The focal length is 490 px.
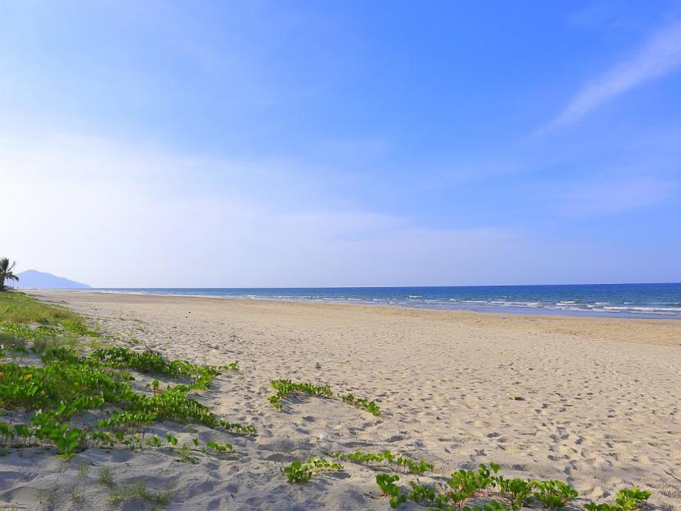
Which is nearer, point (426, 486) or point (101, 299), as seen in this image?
point (426, 486)

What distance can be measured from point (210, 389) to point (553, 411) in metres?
5.49

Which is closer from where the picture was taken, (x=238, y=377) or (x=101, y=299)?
(x=238, y=377)

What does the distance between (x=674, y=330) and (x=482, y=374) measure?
18895 millimetres

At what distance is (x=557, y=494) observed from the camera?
411 cm

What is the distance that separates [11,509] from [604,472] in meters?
5.46

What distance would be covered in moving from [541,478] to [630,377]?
7.89m

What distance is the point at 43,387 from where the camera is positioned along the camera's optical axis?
5.24 meters

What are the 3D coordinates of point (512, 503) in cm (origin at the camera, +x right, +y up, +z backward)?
(136, -195, -394)

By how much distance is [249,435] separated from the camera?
5563 mm

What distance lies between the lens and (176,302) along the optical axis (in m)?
49.8

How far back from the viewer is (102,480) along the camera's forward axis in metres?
3.61

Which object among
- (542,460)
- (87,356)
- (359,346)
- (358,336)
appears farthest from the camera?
(358,336)

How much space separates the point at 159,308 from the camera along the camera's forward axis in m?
33.7

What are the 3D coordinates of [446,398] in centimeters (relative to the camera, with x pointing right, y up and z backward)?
(184, -247, -860)

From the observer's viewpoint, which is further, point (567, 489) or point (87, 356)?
point (87, 356)

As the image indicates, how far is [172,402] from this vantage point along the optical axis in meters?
5.70

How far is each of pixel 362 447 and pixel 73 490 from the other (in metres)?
3.15

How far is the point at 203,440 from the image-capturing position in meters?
5.06

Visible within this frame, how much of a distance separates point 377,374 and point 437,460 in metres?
5.12

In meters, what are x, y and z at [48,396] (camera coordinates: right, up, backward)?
(-2.95, -1.42, -5.12)

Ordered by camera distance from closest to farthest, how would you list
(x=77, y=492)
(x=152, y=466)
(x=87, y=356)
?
(x=77, y=492)
(x=152, y=466)
(x=87, y=356)

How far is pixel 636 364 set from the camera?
13.3m
